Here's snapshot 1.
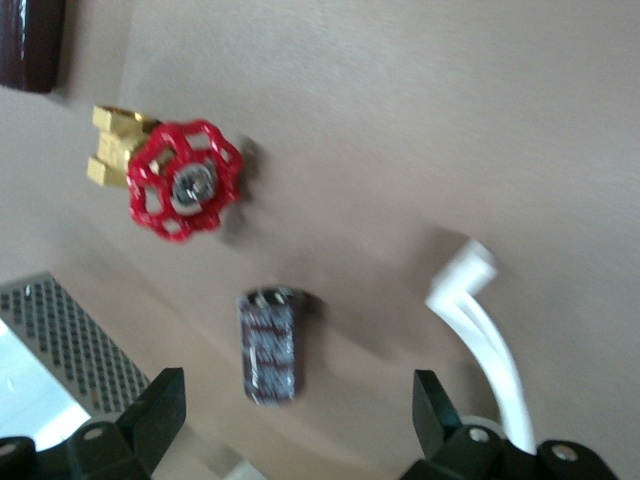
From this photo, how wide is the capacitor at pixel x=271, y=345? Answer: Approximately 1.1 inches
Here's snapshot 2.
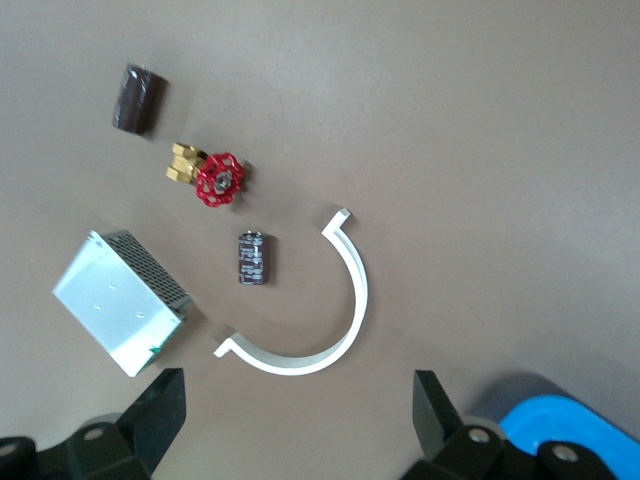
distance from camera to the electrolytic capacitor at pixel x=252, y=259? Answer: Approximately 14.4 inches
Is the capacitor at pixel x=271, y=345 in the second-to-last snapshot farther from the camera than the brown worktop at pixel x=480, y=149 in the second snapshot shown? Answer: No
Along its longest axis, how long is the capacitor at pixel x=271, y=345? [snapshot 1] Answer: Approximately 2.1 inches
